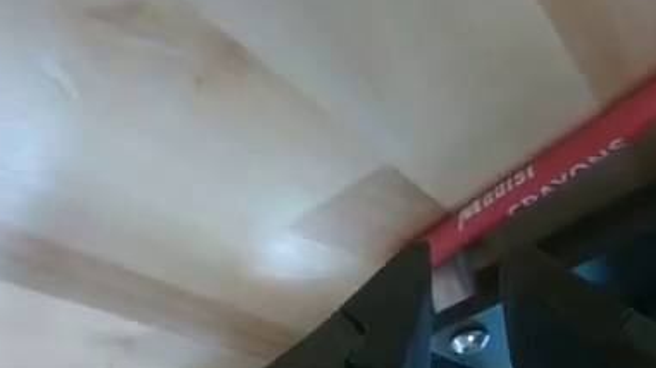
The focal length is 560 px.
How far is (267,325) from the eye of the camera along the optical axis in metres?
0.17

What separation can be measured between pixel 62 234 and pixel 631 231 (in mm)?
125

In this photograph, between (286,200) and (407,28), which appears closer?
(407,28)

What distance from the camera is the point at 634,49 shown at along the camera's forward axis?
0.337 ft

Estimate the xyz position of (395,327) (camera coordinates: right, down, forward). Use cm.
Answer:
(0.9, 1.8, 7.1)

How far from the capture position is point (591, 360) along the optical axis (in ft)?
0.20

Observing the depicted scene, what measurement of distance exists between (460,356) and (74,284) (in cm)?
9.7

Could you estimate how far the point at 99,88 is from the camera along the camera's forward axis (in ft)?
0.34

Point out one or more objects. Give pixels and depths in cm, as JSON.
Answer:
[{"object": "red crayon", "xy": [562, 159], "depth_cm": 12.2}]

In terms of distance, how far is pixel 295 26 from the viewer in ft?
0.31

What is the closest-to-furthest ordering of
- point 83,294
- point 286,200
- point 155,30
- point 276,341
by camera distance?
point 155,30 < point 286,200 < point 83,294 < point 276,341

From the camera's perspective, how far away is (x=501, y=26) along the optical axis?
0.319 ft

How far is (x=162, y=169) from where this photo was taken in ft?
0.39

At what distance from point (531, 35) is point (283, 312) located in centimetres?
10.7

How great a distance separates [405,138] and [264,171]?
0.100ft

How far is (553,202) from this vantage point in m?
0.14

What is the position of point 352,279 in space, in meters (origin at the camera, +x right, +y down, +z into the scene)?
(0.007, 0.026, 0.157)

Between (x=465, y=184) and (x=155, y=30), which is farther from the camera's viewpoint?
(x=465, y=184)
